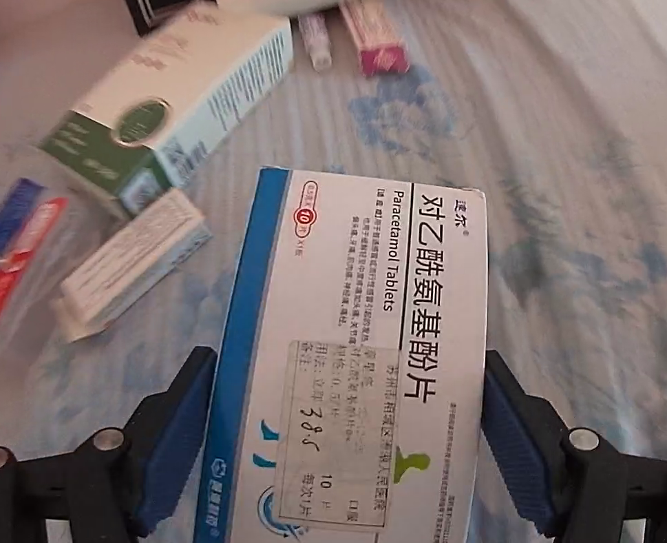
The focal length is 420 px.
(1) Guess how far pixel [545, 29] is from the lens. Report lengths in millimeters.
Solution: around 227 millimeters
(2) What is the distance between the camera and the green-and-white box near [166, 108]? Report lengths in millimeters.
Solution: around 168 millimeters
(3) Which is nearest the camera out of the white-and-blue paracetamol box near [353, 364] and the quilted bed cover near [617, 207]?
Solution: the white-and-blue paracetamol box
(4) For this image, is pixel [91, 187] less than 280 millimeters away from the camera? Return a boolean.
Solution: true
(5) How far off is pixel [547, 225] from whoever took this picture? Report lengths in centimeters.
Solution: around 16.7 centimeters
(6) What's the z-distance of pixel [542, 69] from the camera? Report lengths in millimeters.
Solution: around 209 millimeters
